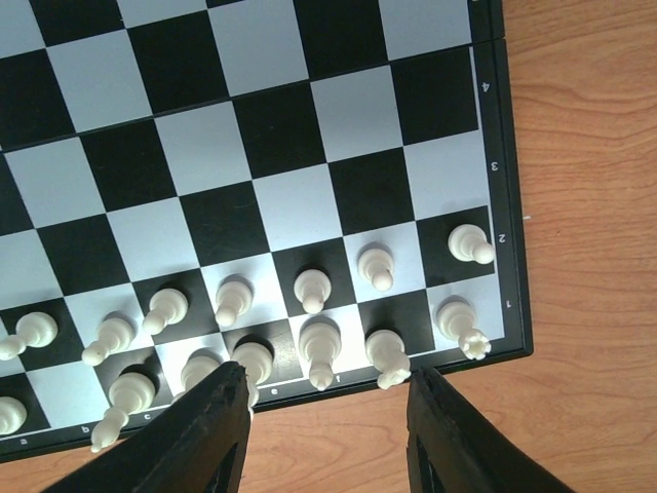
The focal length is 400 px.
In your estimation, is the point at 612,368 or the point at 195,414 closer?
the point at 195,414

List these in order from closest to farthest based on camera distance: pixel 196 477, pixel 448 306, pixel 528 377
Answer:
pixel 196 477
pixel 448 306
pixel 528 377

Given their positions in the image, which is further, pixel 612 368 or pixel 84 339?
pixel 612 368

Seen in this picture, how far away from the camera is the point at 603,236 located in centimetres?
19.3

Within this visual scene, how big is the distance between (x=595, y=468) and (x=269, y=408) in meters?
0.19

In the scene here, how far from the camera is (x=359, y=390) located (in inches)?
7.59

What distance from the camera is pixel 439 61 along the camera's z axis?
0.511 ft

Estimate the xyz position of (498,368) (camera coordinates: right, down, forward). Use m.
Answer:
(0.090, 0.065, 0.211)

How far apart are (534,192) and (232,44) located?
0.15m

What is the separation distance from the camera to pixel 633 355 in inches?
8.31

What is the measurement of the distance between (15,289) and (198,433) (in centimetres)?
16.2

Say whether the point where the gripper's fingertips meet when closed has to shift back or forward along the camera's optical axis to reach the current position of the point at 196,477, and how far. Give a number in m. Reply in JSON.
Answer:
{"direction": "back", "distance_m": 0.031}

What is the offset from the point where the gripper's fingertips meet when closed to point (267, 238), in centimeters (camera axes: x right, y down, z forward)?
(-2.7, -3.5, 7.6)

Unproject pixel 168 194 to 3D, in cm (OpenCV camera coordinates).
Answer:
(-6.6, -2.1, 16.5)

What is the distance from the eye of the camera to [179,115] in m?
0.16

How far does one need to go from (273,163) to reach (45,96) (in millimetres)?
92

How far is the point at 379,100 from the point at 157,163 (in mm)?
93

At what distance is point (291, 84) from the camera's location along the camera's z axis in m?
0.16

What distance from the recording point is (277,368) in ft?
0.62

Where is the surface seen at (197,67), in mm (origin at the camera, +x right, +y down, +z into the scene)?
(-50, -68, 153)

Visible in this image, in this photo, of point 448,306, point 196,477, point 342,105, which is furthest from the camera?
point 448,306

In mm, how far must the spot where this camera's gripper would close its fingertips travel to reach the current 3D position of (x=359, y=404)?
131

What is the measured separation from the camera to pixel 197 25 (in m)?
0.15

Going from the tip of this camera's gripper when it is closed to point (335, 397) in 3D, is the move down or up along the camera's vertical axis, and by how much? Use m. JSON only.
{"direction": "down", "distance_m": 0.049}

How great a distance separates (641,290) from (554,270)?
48 millimetres

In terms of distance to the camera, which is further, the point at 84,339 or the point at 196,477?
the point at 84,339

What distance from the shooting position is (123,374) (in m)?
0.18
